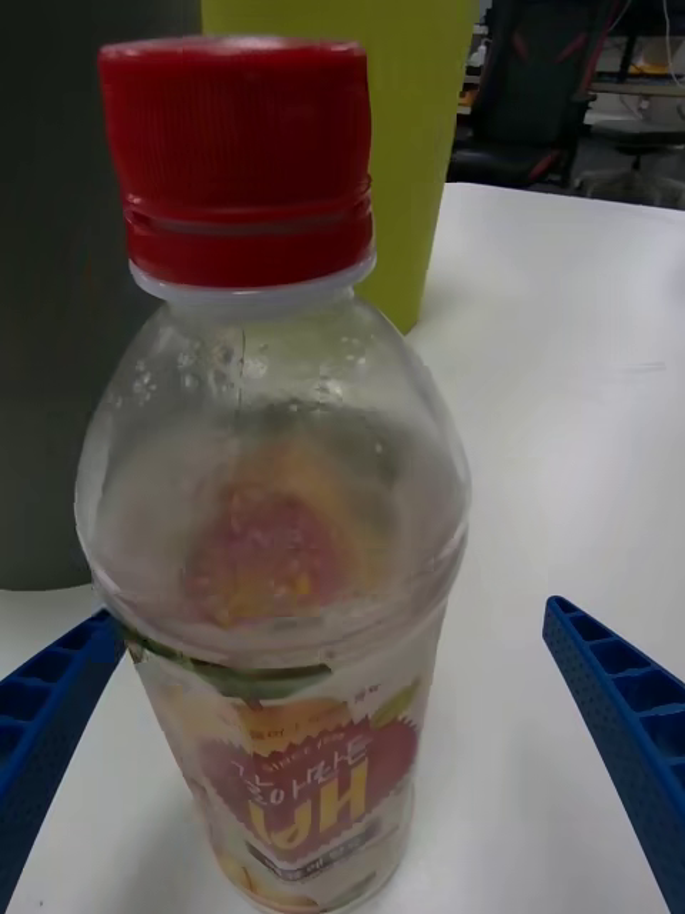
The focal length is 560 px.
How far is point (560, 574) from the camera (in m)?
0.266
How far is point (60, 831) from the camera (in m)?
0.184
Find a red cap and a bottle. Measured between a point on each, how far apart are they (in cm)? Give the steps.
Red cap: pixel (210, 163), depth ≈ 5.6 cm
Bottle: pixel (278, 521), depth ≈ 7.3 cm
Difference across the image ≈ 3.8 cm
Depth difference = 7.3 − 5.6 = 1.7 cm
Distance = √(difference across the image² + depth difference²) = √(3.8² + 1.7²) = 4.2 cm
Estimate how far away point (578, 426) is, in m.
0.359
